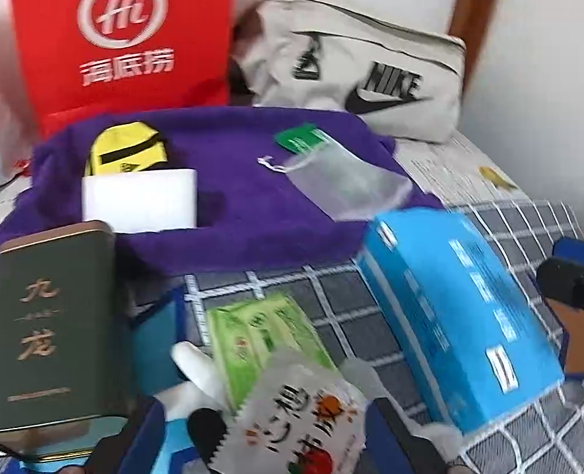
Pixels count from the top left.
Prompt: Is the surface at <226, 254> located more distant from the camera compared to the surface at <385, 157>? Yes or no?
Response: no

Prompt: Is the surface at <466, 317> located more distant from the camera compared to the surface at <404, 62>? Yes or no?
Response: no

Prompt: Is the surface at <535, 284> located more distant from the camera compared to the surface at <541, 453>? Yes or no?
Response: yes

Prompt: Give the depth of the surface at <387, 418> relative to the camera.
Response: 9.3 centimetres

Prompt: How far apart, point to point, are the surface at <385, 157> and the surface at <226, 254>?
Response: 20.9 centimetres

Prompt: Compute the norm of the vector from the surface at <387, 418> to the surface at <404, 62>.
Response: 45.7 centimetres

